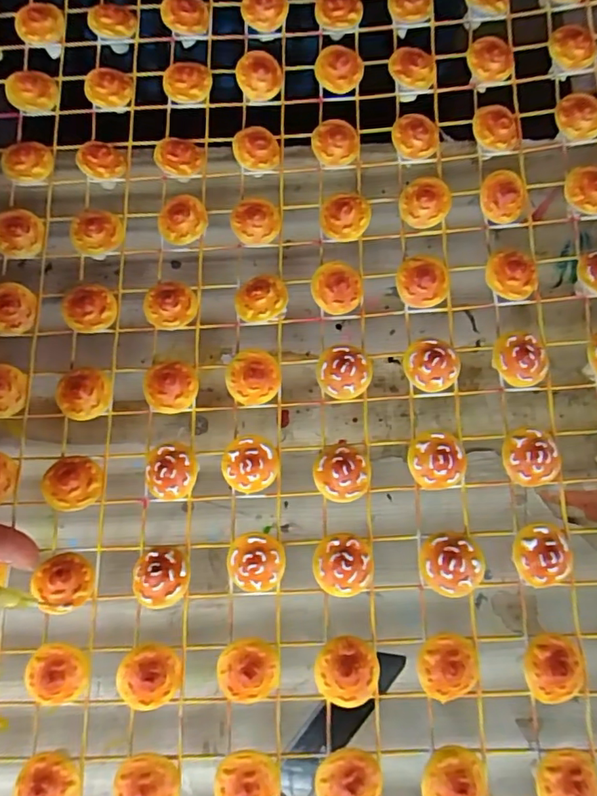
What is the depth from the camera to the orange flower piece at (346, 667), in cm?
16.6
